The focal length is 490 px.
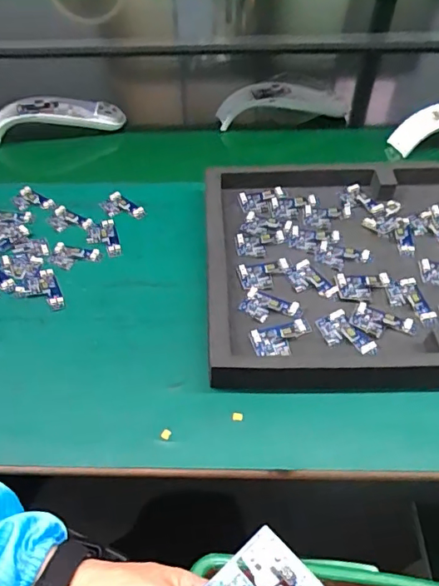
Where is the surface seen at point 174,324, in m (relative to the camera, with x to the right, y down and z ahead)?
(-0.047, 0.032, 0.503)

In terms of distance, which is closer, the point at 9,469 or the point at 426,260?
the point at 9,469

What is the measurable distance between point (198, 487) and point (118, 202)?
40.4 cm

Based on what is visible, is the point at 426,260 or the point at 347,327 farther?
the point at 426,260

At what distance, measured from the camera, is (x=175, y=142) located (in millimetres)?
781

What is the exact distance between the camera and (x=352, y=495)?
64.7 cm

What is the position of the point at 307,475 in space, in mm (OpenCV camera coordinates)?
(73, 153, 408)

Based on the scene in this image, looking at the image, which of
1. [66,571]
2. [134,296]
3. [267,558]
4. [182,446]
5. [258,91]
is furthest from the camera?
[258,91]

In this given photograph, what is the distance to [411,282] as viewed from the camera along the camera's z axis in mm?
520

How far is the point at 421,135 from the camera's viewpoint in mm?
719

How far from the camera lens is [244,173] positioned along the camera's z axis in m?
0.605

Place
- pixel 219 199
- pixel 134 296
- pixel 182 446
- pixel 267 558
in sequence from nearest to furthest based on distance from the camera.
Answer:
1. pixel 267 558
2. pixel 182 446
3. pixel 134 296
4. pixel 219 199

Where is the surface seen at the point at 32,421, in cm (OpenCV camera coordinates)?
(-17.3, 11.9, 43.7)

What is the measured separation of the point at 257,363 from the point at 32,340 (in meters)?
0.235

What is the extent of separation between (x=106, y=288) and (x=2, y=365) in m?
0.134

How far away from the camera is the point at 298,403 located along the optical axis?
1.469ft

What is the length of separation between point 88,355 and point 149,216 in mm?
218

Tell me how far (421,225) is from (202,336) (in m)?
0.289

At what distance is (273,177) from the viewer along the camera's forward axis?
609mm

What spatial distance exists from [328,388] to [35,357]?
0.288 meters

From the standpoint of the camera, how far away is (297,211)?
0.594 metres

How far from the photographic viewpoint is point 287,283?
520 mm

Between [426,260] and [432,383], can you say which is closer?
[432,383]
